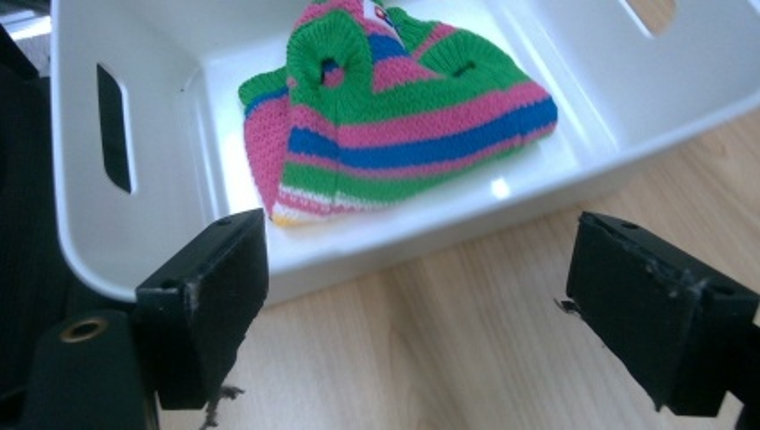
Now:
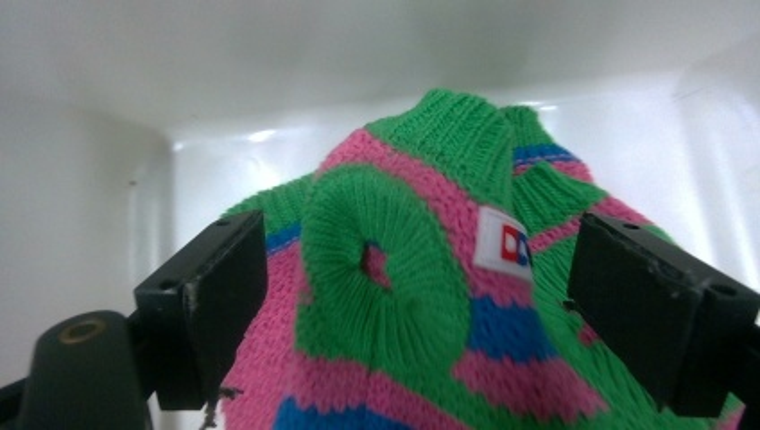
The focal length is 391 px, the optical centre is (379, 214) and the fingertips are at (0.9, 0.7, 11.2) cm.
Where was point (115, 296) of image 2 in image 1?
[180, 153]
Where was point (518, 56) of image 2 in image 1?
out of view
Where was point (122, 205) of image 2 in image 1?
[178, 102]
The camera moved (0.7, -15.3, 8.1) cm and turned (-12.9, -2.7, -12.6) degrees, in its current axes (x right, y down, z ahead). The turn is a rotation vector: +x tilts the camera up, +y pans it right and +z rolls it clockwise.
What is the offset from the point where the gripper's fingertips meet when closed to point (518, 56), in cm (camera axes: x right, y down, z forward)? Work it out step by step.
Match in image 1: out of view, so can't triangulate
Depth by eye ≈ 13.8 cm
Right of the camera = (x − centre x) × depth ÷ focal length = (518 − 379) × 13.8 ÷ 391 = 4.9 cm
Down from the camera = (y − centre y) × depth ÷ focal length = (56 − 214) × 13.8 ÷ 391 = -5.6 cm
Offset = (right, down, depth) − fingertips = (4.9, -5.6, 13.8) − (0.9, 0.7, 11.2) = (4.0, -6.3, 2.6) cm
Would closing now pinch that exact spot? no
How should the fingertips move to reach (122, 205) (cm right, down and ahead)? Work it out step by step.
Match in image 1: (178, 102)
Lens distortion: small
Corrected for the turn = (178, 102) rotated by (12.9, 2.7, 12.6) degrees = (222, -42)
Parallax in y = -42 − 205 = -247 px
Pixels from centre = -42 − 214 = -256 px
Depth = (focal length × move down − pixels from centre × move ahead) ÷ parallax = (391 × (-15.3) − (-256) × 8.1) ÷ (-247) = (-5982.3 − (-2073.6)) ÷ (-247) = -3908.7 ÷ (-247) = 15.8 cm
Right of the camera = (x − centre x) × depth ÷ focal length = (122 − 379) × 15.8 ÷ 391 = -10.4 cm
Down from the camera = (y − centre y) × depth ÷ focal length = (205 − 214) × 15.8 ÷ 391 = -0.4 cm
Offset = (right, down, depth) − fingertips = (-10.4, -0.4, 15.8) − (0.9, 0.7, 11.2) = (-11.3, -1.1, 4.6) cm
Would closing now pinch that exact spot? no
